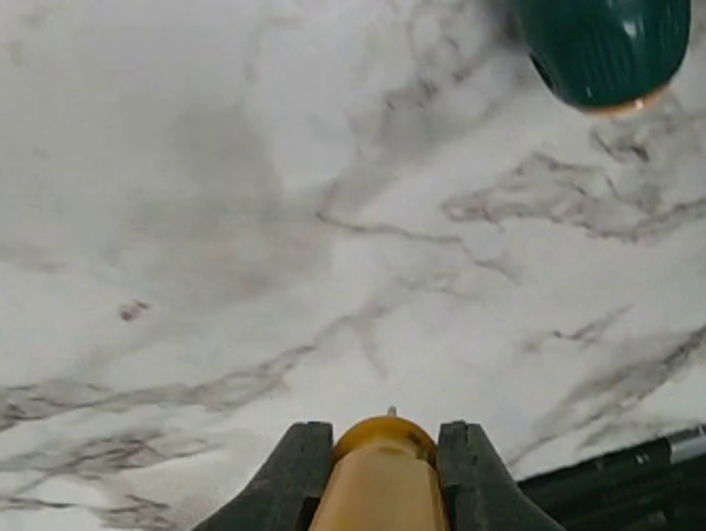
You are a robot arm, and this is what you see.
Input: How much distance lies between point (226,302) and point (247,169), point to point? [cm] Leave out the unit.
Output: 3.7
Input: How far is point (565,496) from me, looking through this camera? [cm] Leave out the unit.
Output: 28.7
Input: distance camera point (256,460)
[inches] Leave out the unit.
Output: 9.5
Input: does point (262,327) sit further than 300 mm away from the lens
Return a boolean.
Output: false
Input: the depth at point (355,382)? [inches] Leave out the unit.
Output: 9.2
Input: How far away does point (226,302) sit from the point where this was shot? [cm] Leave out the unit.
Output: 20.9
